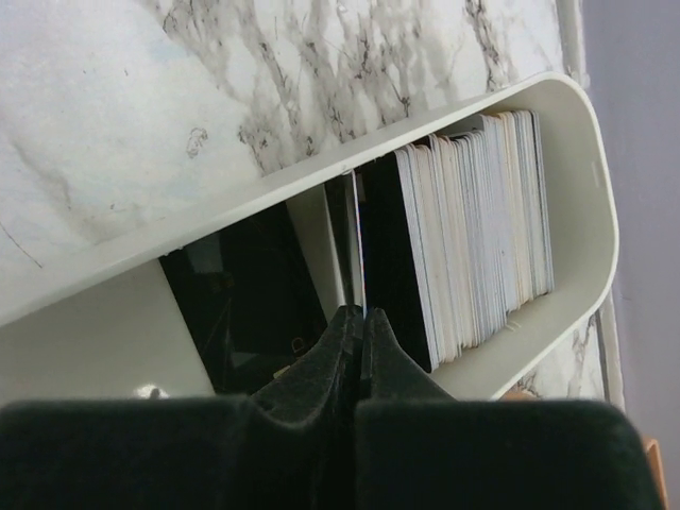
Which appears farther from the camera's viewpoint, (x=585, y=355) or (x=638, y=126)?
(x=585, y=355)

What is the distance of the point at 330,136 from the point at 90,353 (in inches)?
5.06

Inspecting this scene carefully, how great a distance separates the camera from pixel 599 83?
312 millimetres

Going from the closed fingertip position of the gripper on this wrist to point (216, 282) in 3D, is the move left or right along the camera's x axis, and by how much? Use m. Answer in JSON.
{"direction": "left", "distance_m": 0.057}

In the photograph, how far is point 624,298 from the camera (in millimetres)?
346

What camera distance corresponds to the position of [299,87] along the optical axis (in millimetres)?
203

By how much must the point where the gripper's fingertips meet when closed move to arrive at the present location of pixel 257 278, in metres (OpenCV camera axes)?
(-0.042, -0.010, 0.044)

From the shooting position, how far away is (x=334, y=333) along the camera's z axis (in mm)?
117

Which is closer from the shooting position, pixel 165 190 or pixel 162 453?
pixel 162 453

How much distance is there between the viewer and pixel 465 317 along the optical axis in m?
0.182

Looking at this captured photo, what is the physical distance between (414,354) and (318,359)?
87mm

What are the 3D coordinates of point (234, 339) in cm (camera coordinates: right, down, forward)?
(-4.2, 3.4, 19.0)

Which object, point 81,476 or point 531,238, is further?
point 531,238

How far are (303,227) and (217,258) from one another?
38mm

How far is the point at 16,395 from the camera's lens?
6.23 inches

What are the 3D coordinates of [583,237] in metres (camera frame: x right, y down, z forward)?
(0.112, -0.008, 0.202)

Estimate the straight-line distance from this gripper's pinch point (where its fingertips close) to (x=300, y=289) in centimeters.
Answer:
5.9

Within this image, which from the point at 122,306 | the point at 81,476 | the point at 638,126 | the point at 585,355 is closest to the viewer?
the point at 81,476

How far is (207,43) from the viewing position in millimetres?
183

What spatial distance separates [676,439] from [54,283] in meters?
0.431

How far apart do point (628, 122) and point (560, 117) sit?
160 mm

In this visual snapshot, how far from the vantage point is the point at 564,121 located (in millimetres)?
191

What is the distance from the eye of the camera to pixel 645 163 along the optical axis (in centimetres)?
30.3

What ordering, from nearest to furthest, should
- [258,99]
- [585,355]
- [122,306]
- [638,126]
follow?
[122,306] → [258,99] → [638,126] → [585,355]

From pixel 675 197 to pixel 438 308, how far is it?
233 mm

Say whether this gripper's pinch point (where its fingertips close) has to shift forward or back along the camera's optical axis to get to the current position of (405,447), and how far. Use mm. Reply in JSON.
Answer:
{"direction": "back", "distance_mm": 118}

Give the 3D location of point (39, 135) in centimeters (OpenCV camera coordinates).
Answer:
(-9.8, -3.9, 16.0)
